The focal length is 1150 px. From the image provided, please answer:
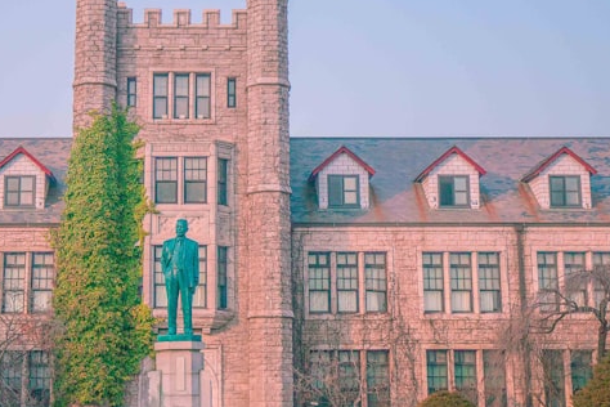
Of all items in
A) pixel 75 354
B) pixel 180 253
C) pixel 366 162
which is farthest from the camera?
pixel 366 162

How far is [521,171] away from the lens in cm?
4515

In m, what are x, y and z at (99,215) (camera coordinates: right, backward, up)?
(-6.87, -38.31, -0.42)

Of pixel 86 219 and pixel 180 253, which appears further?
pixel 86 219

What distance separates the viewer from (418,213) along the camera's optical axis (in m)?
42.4

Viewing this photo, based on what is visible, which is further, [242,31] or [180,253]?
[242,31]

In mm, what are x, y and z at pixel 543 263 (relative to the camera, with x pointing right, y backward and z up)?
(8377, -42207, -2089)

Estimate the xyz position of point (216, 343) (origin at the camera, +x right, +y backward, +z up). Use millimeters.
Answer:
(-2980, -39047, -4703)

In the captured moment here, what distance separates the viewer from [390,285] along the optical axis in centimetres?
4131

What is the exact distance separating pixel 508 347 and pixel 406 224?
545 centimetres

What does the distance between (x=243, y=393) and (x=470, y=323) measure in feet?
27.7

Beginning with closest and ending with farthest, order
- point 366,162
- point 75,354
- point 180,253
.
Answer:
1. point 180,253
2. point 75,354
3. point 366,162

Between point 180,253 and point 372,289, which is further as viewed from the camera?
point 372,289

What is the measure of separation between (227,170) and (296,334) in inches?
241

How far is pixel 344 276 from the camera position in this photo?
4130 centimetres

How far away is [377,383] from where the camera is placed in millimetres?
40714

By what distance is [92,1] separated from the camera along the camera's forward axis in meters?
39.6

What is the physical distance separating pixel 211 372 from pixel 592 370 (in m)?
12.7

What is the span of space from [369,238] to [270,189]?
4423 millimetres

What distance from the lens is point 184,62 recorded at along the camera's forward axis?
4053 cm

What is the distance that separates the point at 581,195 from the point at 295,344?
12026 mm

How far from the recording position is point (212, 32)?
40.8 m

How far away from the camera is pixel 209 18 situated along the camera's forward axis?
134ft
